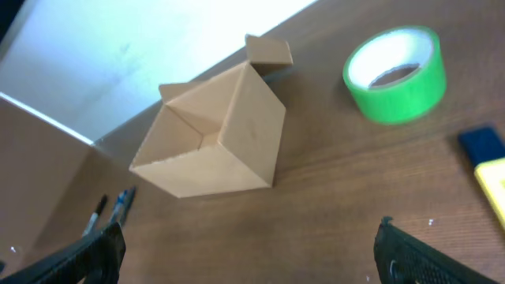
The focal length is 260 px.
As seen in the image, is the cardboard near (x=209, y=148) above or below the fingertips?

above

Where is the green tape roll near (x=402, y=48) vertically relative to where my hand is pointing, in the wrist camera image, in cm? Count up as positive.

4.8

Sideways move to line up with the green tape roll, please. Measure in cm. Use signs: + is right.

16.7

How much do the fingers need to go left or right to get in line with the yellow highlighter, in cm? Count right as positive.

18.0

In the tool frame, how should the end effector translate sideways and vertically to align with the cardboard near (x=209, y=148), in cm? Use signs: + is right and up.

-4.5, -5.0

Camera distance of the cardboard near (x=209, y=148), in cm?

27.4

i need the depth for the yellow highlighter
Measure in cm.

19.9

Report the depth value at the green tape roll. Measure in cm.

28.0

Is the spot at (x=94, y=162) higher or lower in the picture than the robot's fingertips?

higher

